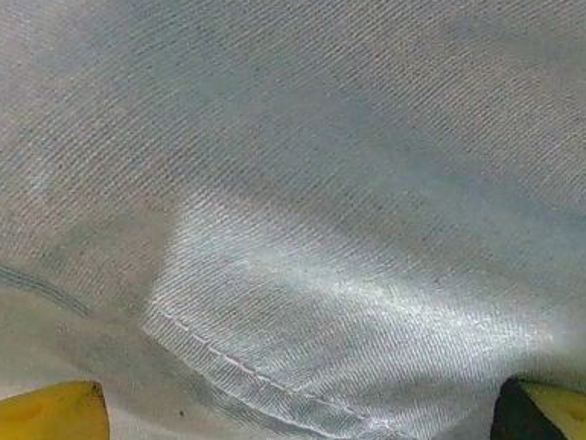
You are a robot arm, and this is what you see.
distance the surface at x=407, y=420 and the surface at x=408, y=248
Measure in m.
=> Approximately 0.030 meters.
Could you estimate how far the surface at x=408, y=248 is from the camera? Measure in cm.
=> The depth is 8.6 centimeters.
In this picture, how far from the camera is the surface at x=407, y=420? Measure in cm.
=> It's roughly 9.6 centimeters from the lens.
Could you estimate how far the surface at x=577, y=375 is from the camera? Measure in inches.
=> I'd say 3.6 inches.
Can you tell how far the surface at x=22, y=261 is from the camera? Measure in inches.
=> Maybe 3.7 inches.
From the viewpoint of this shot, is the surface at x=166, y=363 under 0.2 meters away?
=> yes
